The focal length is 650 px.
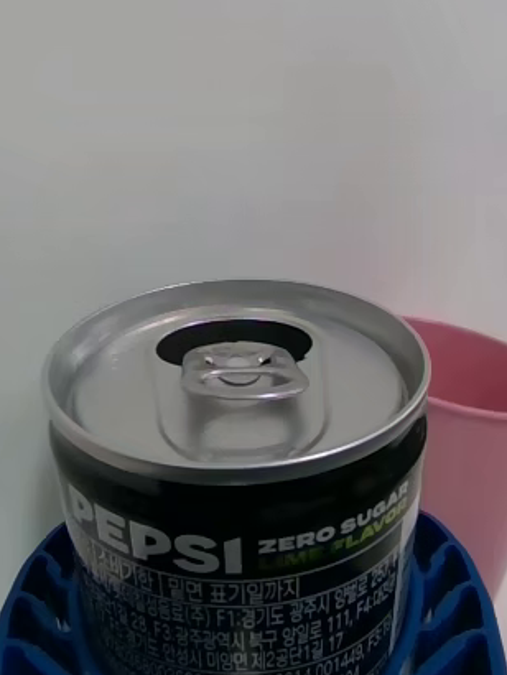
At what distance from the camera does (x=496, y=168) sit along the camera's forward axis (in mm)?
533

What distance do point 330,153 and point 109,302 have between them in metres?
0.17

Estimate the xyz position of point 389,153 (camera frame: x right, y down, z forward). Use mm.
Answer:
(96, -131, 452)

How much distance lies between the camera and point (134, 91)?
1.077ft

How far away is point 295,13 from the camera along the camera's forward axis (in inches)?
14.46

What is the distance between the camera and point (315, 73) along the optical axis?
0.39 m

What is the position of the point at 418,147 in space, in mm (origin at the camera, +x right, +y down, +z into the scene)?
(122, -140, 469)

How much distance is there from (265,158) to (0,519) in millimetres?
264

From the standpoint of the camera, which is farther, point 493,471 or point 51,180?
point 493,471

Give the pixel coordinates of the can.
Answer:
(239, 516)

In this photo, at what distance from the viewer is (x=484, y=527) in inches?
16.26

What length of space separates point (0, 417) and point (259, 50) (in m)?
0.25

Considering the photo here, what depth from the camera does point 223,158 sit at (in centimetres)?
37.4

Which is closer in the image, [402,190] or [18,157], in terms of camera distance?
[18,157]

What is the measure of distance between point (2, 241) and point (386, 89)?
10.63 inches

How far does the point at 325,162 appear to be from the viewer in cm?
42.1

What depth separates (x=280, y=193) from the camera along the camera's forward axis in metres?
0.41

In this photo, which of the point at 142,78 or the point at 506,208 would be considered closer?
the point at 142,78
